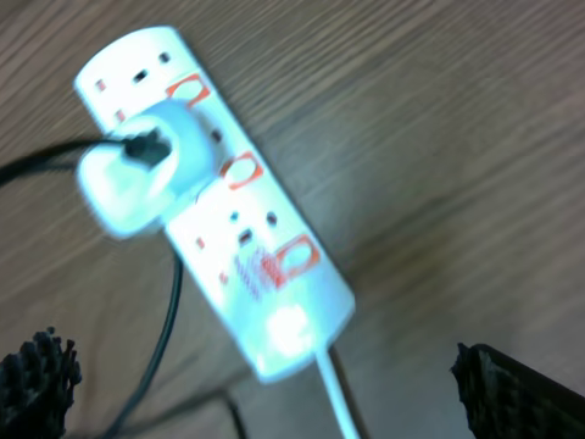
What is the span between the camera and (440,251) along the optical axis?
0.741 feet

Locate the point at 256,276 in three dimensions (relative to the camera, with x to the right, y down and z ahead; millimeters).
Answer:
(-20, 31, 214)

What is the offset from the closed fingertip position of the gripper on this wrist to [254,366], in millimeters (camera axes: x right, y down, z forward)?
(-16, 46, 120)

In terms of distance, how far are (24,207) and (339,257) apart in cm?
21.0

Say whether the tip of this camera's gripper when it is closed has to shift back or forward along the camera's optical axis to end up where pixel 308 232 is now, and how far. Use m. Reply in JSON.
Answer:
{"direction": "forward", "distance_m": 0.120}

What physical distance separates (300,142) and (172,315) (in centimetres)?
13.2

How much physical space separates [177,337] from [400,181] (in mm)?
164

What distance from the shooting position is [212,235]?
21.6 cm

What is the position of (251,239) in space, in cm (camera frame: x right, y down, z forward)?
(-2.2, 1.1, 21.3)

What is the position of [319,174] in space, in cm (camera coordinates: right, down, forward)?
(1.6, -2.6, 23.4)

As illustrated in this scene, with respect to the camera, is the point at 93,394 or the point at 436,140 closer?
the point at 436,140

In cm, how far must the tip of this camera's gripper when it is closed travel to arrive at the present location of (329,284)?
12.0

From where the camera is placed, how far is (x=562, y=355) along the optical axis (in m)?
0.219

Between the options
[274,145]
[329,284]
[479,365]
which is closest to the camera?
[479,365]

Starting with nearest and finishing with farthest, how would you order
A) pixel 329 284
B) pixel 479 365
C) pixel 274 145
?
1. pixel 479 365
2. pixel 329 284
3. pixel 274 145

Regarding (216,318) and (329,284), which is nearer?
(329,284)

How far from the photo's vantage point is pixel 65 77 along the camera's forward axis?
0.831 ft

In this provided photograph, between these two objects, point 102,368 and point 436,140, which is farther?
point 102,368

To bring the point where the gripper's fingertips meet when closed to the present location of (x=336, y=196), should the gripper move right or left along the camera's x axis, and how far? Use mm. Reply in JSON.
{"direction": "right", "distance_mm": 31}

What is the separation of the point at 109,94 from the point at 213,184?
83 mm

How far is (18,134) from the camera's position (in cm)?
25.7

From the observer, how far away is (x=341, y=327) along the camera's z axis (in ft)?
0.760

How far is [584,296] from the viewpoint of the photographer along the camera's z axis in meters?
0.218

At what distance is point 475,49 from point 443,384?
0.189 m

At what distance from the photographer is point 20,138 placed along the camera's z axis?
0.257m

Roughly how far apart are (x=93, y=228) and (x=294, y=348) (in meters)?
0.150

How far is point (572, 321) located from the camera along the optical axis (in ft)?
0.717
